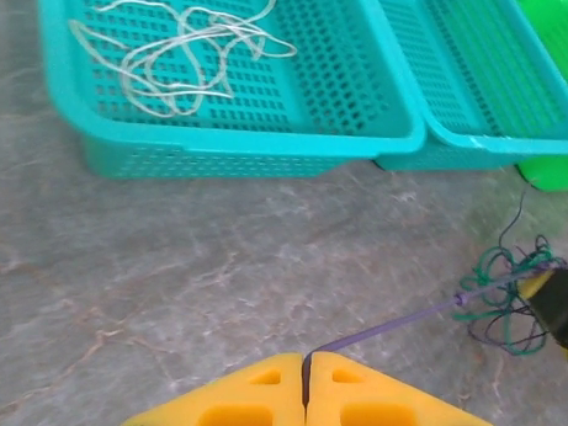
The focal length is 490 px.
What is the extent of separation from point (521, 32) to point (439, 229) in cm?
27.3

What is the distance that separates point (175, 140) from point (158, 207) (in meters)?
0.11

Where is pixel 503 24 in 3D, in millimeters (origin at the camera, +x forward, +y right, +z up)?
(576, 269, 232)

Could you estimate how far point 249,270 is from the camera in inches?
14.32

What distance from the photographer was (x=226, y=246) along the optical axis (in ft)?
1.19

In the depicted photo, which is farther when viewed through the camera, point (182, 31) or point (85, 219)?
point (182, 31)

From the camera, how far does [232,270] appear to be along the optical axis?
357mm

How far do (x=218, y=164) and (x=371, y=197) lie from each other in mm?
178

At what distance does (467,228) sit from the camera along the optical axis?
0.51 meters

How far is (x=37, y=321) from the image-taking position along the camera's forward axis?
28.3 cm

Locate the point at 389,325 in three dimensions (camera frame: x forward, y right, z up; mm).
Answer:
(398, 87, -92)

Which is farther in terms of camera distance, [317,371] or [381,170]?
[381,170]

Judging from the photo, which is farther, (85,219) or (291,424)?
(85,219)

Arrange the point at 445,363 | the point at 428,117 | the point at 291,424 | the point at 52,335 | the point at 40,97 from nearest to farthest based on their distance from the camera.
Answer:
the point at 291,424 → the point at 52,335 → the point at 40,97 → the point at 428,117 → the point at 445,363

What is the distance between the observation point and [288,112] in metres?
0.45

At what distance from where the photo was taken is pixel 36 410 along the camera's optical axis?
26.4 centimetres

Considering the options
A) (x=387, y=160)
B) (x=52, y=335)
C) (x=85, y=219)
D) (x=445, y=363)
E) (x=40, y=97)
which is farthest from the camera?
(x=387, y=160)

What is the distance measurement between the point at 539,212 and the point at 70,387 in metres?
0.55

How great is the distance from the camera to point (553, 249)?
1.885 feet

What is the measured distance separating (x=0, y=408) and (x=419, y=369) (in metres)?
0.29

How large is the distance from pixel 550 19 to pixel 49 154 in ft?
2.58

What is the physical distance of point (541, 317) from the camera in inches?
14.47

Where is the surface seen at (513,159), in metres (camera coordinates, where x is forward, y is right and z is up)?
(0.522, 0.252, 0.059)
